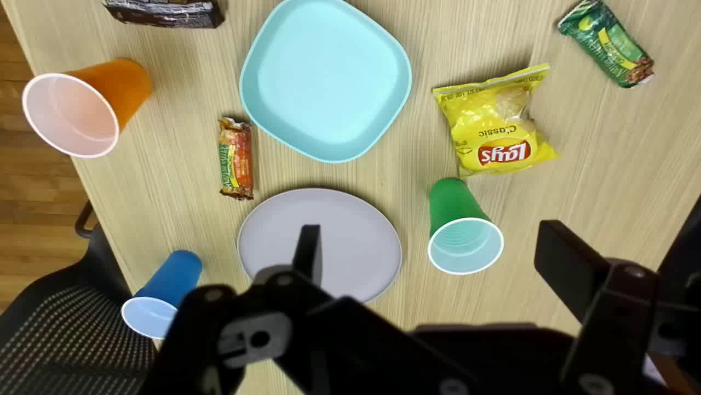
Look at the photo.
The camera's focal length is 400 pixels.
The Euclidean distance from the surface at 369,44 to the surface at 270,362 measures 26.2 inches.
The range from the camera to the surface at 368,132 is 20.7 inches.
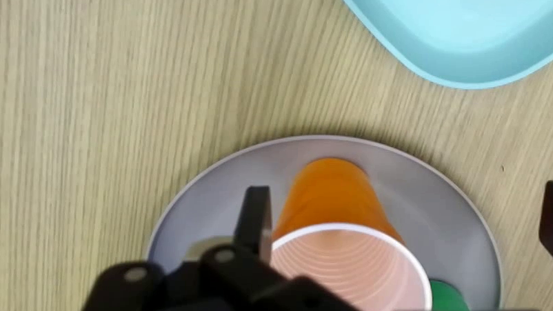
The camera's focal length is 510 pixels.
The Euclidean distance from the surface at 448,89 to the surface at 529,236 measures 5.0 inches.
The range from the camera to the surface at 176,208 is 14.2 inches.
